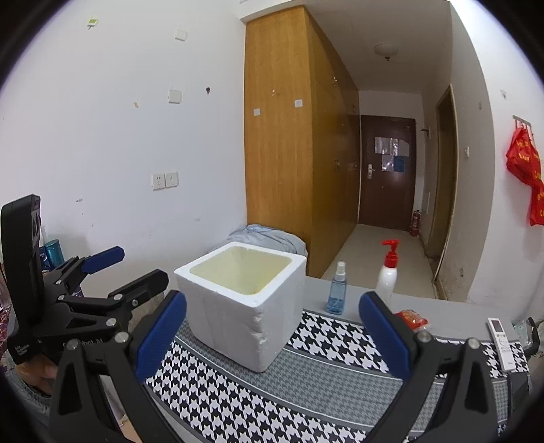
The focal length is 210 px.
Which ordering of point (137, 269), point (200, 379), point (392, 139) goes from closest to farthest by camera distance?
point (200, 379) → point (137, 269) → point (392, 139)

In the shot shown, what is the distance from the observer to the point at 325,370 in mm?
288

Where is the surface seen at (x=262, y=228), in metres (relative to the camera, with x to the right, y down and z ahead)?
(-0.077, 0.059, 1.693)

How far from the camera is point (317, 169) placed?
149.9 centimetres

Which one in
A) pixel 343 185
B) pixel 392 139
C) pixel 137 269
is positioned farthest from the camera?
pixel 392 139

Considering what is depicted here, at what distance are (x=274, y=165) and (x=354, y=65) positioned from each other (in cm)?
218.6

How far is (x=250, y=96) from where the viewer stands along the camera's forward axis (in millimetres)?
1496

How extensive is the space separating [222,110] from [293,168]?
69.7 centimetres

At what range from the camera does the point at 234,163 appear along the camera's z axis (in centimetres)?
158.0

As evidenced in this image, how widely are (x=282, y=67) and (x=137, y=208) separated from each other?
4.640 feet

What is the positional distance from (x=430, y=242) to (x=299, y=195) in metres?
2.072

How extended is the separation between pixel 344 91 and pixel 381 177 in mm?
1798

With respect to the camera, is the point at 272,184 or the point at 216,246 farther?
the point at 272,184

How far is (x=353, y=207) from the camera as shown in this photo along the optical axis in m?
3.136

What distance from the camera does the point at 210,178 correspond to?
1393 mm

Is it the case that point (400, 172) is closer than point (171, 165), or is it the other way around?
point (171, 165)

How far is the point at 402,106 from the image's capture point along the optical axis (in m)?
2.771

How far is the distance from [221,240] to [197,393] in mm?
1364

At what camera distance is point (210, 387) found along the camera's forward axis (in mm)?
253

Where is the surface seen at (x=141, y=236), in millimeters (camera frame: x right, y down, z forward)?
(-723, 72, 997)

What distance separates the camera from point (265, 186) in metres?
1.645

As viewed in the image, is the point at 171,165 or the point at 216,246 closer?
the point at 171,165

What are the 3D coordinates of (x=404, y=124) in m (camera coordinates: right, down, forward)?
(2.325, -1.739, 2.838)
